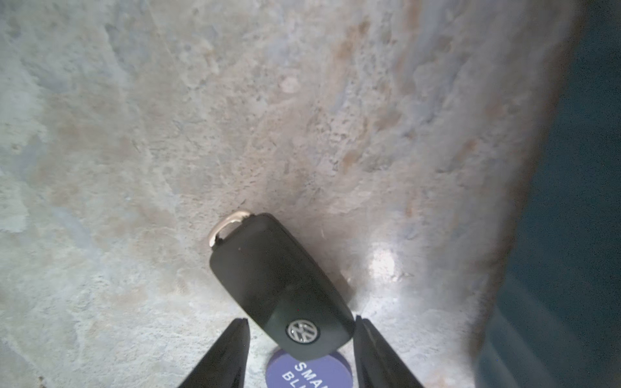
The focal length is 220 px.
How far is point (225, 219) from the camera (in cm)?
9.0
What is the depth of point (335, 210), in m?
0.085
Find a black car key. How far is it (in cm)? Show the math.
Pixel: (262, 264)
Opposite edges: (222, 219), (334, 350)
Apparent span = √((334 - 222)² + (350 - 219)²) = 172 px
Actual span ≈ 6.8 cm
Distance = focal length · actual span / apparent span = 220 · 6.8 / 172 = 8.7 cm
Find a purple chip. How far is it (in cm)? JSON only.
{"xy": [326, 372], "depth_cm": 11.2}
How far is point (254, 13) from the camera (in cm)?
6.5
